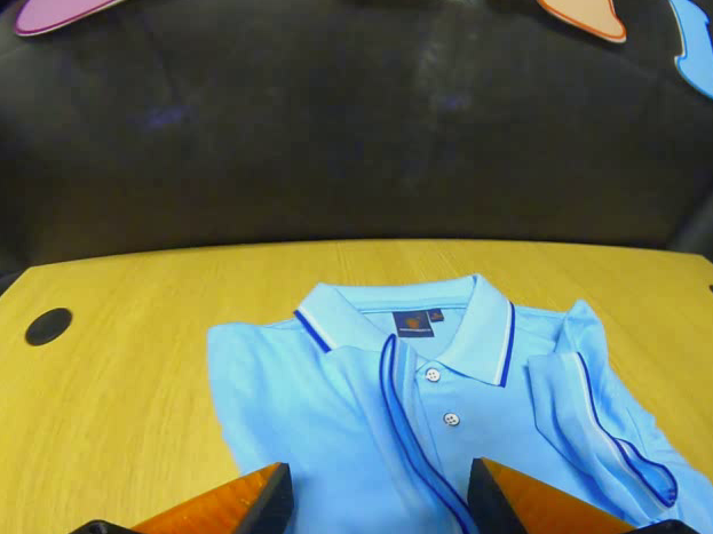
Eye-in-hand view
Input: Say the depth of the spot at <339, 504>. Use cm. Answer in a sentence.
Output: Looking through the camera, the spot at <339, 504> is about 12.6 cm away.
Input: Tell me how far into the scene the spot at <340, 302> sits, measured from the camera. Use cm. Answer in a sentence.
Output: Along the camera's viewing axis, the spot at <340, 302> is 26.4 cm out.
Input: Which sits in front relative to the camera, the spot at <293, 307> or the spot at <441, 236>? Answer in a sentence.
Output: Of the spot at <293, 307> and the spot at <441, 236>, the camera is closer to the spot at <293, 307>.
